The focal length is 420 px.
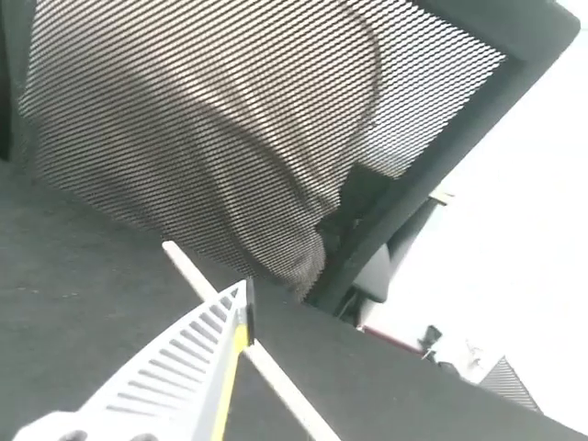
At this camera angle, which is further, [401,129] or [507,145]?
[507,145]

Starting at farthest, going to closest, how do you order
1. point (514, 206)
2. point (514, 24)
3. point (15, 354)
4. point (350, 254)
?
1. point (514, 206)
2. point (350, 254)
3. point (514, 24)
4. point (15, 354)

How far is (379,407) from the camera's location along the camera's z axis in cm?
17.6

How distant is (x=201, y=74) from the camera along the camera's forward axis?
0.314m

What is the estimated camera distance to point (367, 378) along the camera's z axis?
18.9cm

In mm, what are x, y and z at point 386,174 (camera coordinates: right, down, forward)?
(84, -34, 344)

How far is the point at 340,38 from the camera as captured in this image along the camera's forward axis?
29.3 cm

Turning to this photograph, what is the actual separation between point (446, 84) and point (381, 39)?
0.056 metres

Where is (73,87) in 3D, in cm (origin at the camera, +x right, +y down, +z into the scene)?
(-16.5, -10.1, 33.1)

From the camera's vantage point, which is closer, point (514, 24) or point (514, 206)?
point (514, 24)

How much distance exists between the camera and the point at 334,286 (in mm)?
397

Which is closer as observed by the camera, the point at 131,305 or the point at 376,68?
the point at 131,305

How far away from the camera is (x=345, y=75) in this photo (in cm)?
30.6

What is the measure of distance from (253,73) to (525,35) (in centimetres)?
18.2

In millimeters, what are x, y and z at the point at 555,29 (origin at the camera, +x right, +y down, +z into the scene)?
(170, -116, 261)

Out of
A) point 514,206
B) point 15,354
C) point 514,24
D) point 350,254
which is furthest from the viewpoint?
point 514,206

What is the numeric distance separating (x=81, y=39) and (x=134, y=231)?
0.186 m

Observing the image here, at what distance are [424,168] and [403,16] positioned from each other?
0.113 metres

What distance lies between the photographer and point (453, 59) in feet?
0.939

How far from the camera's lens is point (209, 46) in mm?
307

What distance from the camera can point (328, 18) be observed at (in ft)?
0.942

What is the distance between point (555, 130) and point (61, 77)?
48.46 inches

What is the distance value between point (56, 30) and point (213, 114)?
0.436ft
